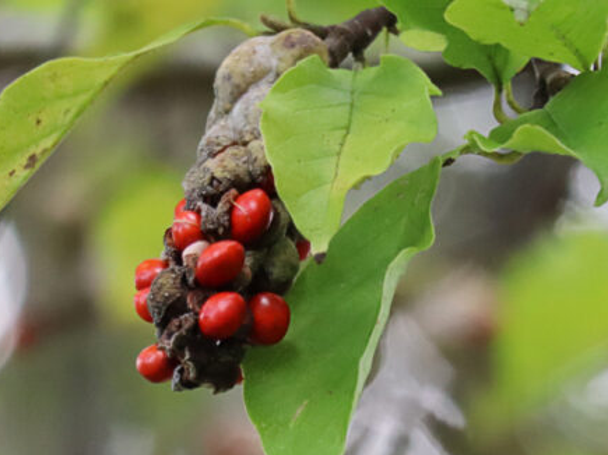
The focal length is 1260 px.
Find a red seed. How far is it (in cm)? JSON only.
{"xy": [250, 215], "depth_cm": 23.6}
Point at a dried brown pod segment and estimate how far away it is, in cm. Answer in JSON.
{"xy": [215, 205], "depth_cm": 24.6}
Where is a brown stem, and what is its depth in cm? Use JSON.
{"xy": [343, 31], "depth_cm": 27.5}
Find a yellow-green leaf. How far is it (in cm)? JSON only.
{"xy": [340, 133], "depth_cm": 23.0}
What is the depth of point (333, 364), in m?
0.24
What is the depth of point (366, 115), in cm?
23.4
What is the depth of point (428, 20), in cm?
25.7
